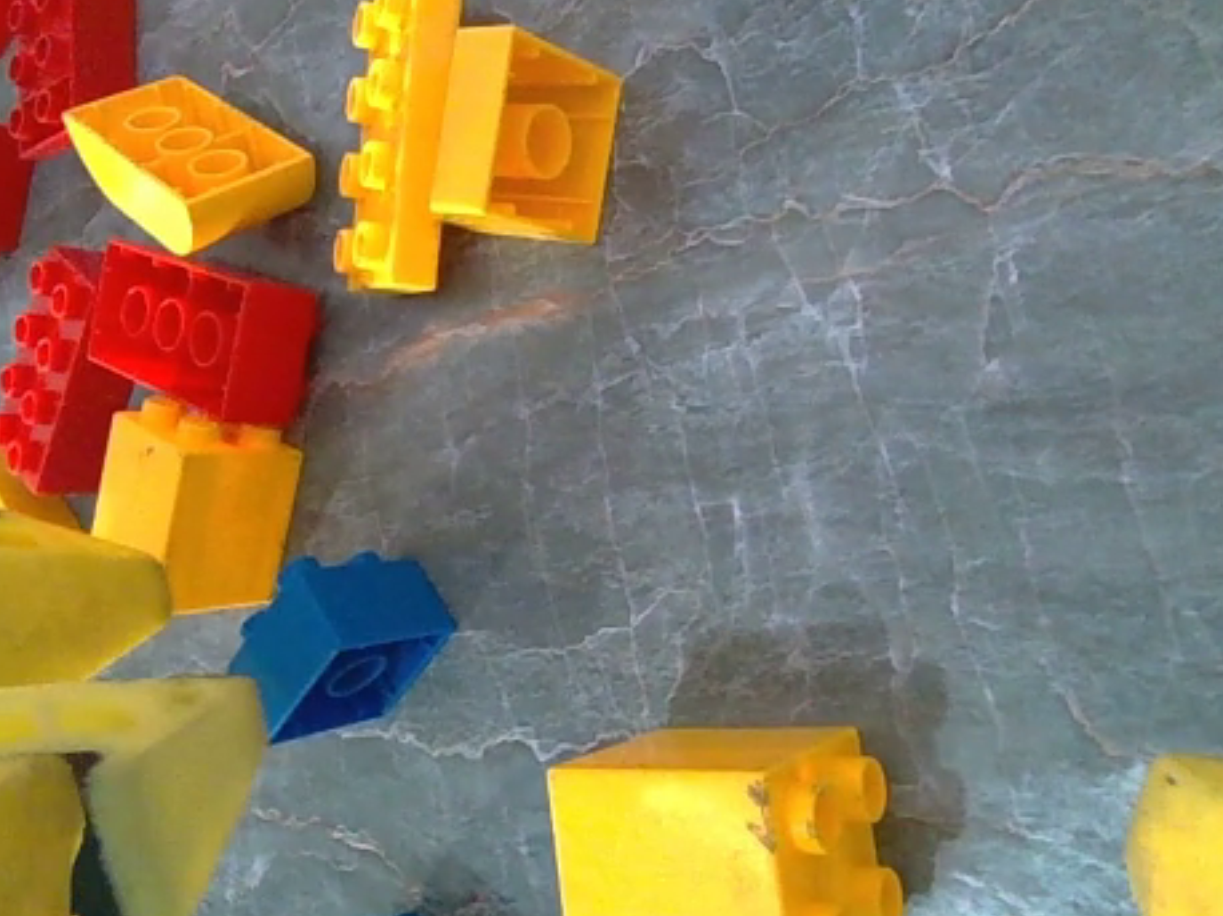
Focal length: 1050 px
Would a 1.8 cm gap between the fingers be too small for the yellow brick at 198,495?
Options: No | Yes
Yes
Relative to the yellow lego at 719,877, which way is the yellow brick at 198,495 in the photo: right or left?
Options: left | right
left
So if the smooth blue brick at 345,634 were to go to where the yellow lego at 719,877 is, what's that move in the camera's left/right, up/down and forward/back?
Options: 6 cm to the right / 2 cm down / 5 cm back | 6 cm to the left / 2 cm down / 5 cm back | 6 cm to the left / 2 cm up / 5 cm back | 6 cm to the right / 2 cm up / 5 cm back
6 cm to the right / 2 cm down / 5 cm back
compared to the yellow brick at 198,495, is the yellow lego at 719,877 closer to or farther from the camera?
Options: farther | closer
closer
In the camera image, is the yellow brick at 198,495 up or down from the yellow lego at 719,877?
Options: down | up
up
